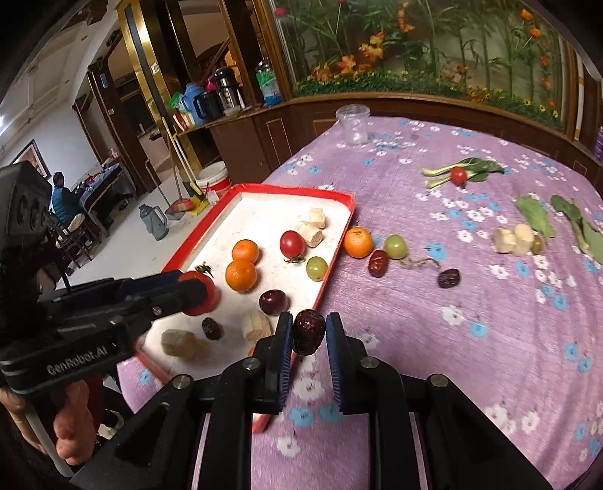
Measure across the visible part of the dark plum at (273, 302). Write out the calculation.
True span ≈ 3.0 cm
Opposite edges: (260, 309), (287, 296)
Apparent span = √((287 - 260)² + (309 - 296)²) = 30 px
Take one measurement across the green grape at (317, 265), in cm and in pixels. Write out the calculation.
True span ≈ 2.6 cm
Opposite edges: (311, 279), (321, 257)
Apparent span = √((321 - 311)² + (279 - 257)²) = 24 px
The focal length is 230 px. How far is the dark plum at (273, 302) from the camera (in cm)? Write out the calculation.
Distance from the camera = focal length · true span / apparent span = 230 · 3.0 / 30 = 23.0 cm
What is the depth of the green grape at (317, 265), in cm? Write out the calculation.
Distance from the camera = focal length · true span / apparent span = 230 · 2.6 / 24 = 24.9 cm
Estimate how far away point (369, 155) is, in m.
0.436
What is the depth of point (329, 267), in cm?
22.9
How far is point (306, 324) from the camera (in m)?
0.117
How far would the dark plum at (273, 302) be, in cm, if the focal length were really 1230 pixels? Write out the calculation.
Distance from the camera = focal length · true span / apparent span = 1230 · 3.0 / 30 = 123.0 cm
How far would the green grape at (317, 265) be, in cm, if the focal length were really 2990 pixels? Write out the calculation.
Distance from the camera = focal length · true span / apparent span = 2990 · 2.6 / 24 = 323.9 cm
